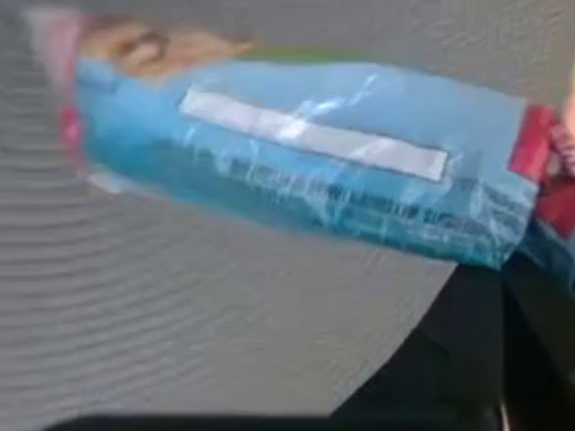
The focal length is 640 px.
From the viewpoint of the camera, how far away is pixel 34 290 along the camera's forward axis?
207 millimetres

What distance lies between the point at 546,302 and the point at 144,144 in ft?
0.23

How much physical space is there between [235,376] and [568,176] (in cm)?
17.7

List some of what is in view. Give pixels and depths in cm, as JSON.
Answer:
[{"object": "blue-and-red granola bar", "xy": [286, 162], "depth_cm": 10.2}]

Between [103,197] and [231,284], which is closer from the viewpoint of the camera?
[103,197]

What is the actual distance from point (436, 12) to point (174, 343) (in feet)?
0.47

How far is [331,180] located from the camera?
100 millimetres

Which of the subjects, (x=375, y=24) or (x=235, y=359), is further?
(x=235, y=359)

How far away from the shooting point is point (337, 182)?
0.10 metres

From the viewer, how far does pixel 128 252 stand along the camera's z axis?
0.21 meters

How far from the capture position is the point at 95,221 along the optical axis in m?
0.20

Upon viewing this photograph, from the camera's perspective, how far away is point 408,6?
20.6 cm

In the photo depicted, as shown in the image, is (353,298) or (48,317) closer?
(48,317)

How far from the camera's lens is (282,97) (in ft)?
0.34

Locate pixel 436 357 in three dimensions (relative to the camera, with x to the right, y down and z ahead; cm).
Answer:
(1.6, 1.5, 6.6)

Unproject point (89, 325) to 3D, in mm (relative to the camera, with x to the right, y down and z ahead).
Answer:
(-60, 34, 218)

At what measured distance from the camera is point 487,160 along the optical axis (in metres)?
0.09

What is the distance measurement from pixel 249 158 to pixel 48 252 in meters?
0.12
